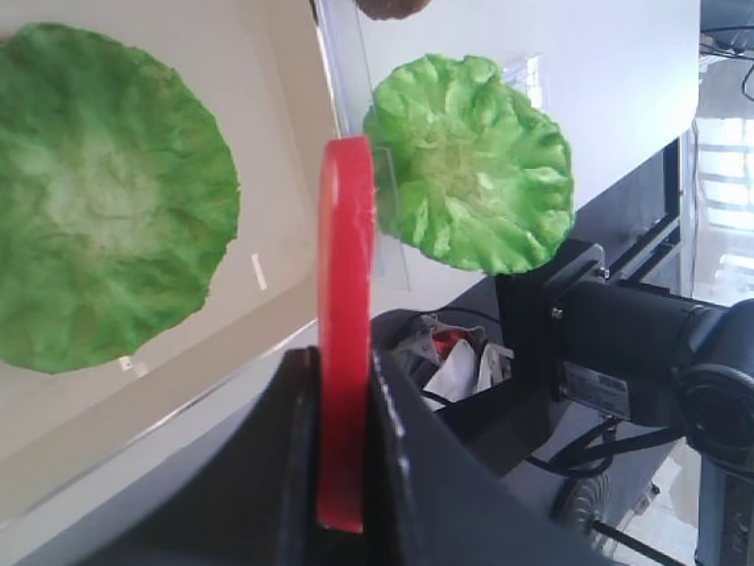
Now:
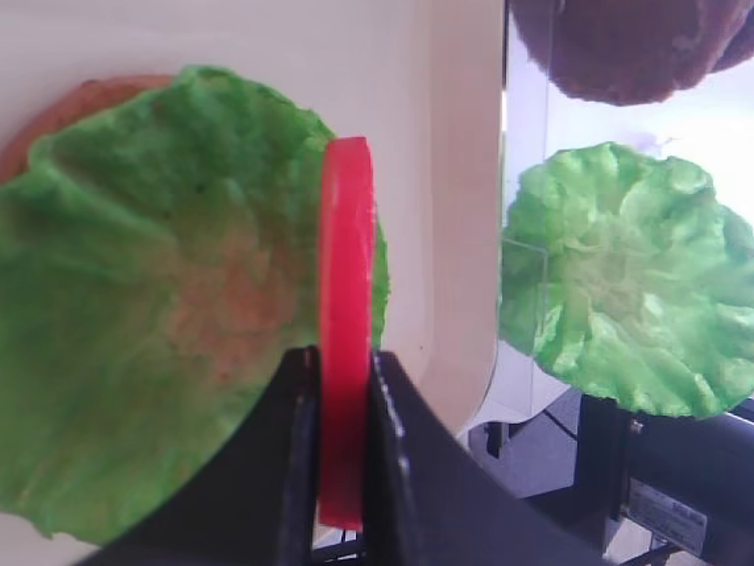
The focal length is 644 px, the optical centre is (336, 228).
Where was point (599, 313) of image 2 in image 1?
[452, 198]
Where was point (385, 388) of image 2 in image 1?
on the gripper
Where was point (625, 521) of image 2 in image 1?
[568, 403]
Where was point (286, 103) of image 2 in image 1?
[115, 44]
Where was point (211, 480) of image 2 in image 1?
on the gripper
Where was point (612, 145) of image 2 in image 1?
[428, 56]
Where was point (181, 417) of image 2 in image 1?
[75, 278]
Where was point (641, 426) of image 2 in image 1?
[560, 312]
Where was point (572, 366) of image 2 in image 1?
[447, 249]
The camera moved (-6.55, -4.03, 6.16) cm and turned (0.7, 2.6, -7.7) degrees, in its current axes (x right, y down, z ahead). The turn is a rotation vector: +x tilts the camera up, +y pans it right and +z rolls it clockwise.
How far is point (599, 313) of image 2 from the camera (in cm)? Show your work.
Same point in image 1: (452, 198)
Lens distortion: small
Corrected for the turn = (452, 198) rotated by (-0.7, -2.6, 7.7) degrees = (425, 220)
Disparity in x = 425 − 599 = -174 px
Pixels from centre = 425 − 336 = 89 px
Depth = (focal length × move right − pixels from centre × move ahead) / disparity = (644 × (-6.55) − 89 × 6.16) / (-174) = (-4218.2 − 548.24) / (-174) = -4766.44 / (-174) = 27.4 cm
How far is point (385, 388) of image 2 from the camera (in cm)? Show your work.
Same point in image 1: it moves with the camera, so can't triangulate
Depth ≈ 10.0 cm
